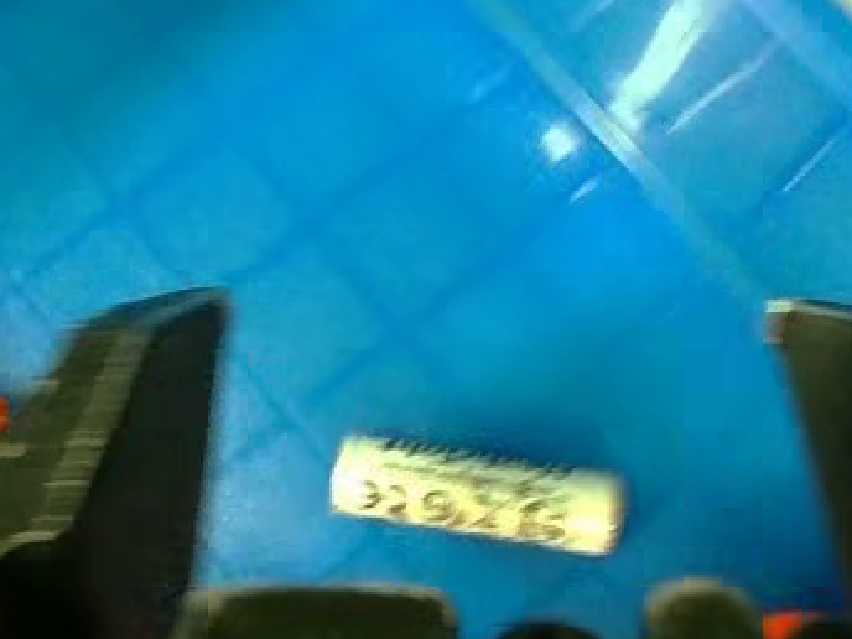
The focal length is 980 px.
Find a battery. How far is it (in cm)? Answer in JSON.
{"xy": [449, 489], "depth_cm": 16.1}
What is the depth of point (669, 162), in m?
0.186
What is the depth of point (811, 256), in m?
0.178
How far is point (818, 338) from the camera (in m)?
0.096
